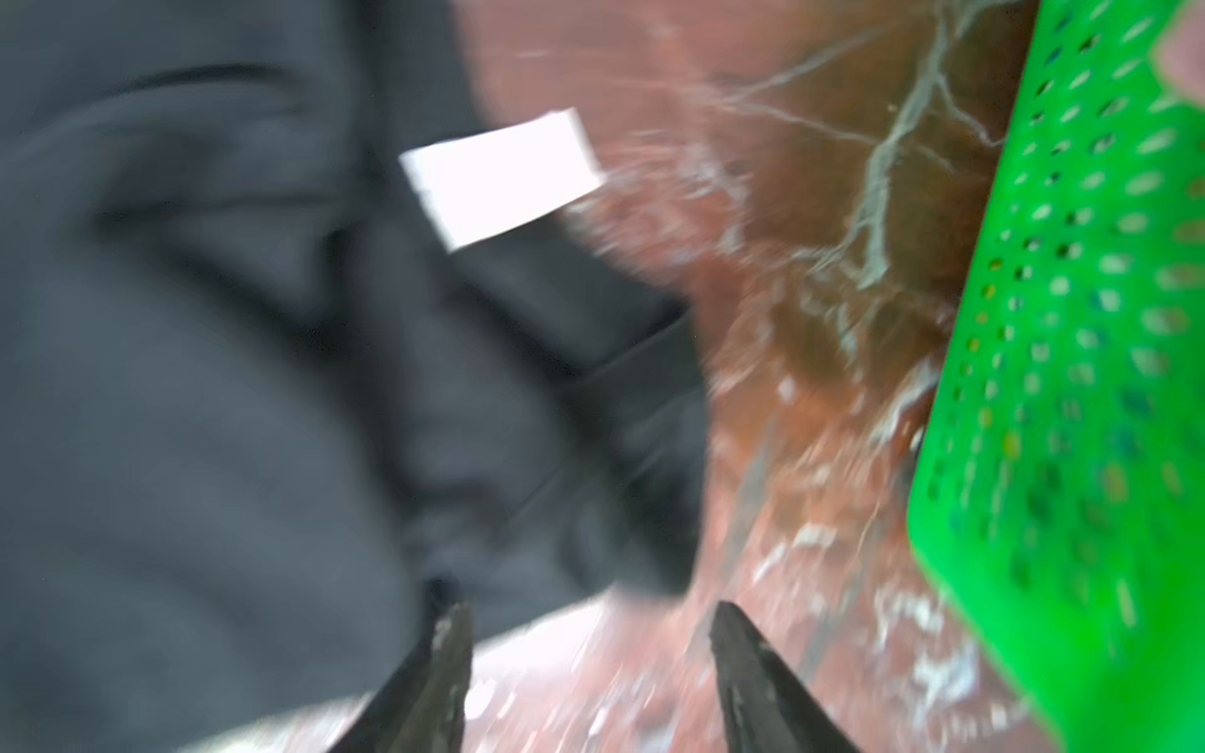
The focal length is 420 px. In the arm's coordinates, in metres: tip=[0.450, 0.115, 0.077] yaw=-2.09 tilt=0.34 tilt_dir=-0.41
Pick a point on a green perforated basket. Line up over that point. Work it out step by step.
Green perforated basket: at (1076, 327)
Where the gripper would land: (590, 501)
Error right in the image ≈ 0.107 m
Error up in the image ≈ 0.061 m
Image right, in the arm's axes = (cos(yaw), sin(yaw)) = (cos(-2.09), sin(-2.09)) = (-0.496, -0.868)
Image up, in the arm's axes = (-sin(yaw), cos(yaw)) = (0.868, -0.496)
Move = error right · image right + error up · image up = 0.107 · (-0.496, -0.868) + 0.061 · (0.868, -0.496) = (0.000, -0.123) m
Goal = tip + move = (0.450, 0.115) + (0.000, -0.123) = (0.450, -0.008) m
Distance to move = √(0.000² + (-0.123)²) = 0.123 m
Lined up before moving (within 0.02 m)? 0.123 ≥ 0.02, so no
